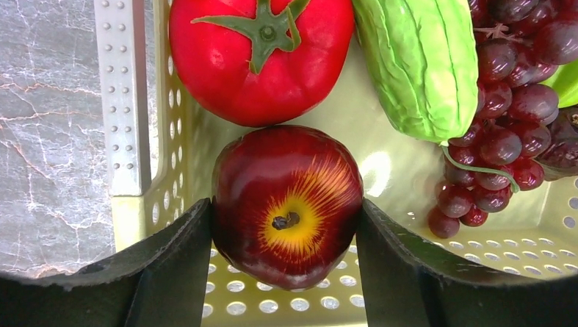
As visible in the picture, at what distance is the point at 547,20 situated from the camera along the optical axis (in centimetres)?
15.0

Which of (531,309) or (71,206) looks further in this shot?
(71,206)

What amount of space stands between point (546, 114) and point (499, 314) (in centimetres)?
16.6

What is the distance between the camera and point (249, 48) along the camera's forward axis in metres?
0.122

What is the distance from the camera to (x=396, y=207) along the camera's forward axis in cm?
22.5

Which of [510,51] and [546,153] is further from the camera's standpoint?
[546,153]

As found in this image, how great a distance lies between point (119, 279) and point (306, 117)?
0.152 m

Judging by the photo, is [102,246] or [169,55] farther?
[102,246]

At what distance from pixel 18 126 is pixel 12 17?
0.056 m

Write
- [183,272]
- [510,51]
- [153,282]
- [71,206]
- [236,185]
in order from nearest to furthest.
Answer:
[153,282], [183,272], [236,185], [510,51], [71,206]

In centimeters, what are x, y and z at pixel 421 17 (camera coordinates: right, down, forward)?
(4.9, -5.4, 11.8)

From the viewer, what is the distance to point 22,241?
0.621 feet

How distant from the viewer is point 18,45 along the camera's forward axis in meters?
0.166

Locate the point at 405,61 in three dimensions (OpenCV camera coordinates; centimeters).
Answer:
(4.5, -4.0, 12.4)

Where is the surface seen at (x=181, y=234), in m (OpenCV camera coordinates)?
(-0.034, 0.022, 0.101)

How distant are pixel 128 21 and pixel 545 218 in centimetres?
29.9

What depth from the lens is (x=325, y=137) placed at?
0.427ft

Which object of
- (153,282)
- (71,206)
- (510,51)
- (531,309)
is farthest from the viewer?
(71,206)

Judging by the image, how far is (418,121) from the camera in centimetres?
13.2

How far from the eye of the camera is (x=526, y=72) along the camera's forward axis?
158 millimetres

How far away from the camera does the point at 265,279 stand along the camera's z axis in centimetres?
12.5

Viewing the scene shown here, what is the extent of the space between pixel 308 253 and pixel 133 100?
3.21 inches

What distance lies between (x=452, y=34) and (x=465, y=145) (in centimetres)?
8.4
